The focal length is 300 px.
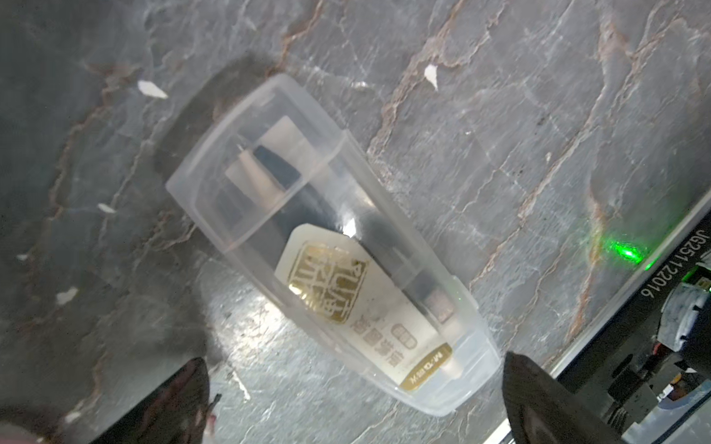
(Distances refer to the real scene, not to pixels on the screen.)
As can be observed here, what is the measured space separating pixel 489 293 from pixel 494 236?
2.6cm

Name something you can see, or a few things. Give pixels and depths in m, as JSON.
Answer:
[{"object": "dark worktop", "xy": [539, 87], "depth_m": 0.110}, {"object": "sleeve-like cap", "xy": [254, 157], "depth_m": 0.089}]

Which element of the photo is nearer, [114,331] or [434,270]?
[114,331]

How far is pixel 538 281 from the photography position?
0.14 meters

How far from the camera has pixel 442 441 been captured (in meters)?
0.16

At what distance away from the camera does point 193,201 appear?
0.09 m

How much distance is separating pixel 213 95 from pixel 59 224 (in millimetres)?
51

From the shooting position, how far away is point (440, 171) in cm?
10.9

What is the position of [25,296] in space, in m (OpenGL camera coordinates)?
(-0.088, -0.019, -0.084)

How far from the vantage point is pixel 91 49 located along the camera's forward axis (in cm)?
7.1

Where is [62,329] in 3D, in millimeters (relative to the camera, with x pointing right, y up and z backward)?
(-83, -28, -89)

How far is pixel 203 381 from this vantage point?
0.10 metres

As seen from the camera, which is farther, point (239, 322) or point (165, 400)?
point (239, 322)

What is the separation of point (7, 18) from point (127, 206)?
44 mm

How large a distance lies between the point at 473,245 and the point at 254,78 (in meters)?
0.10

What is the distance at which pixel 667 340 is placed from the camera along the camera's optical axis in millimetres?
162

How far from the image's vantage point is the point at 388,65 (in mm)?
92
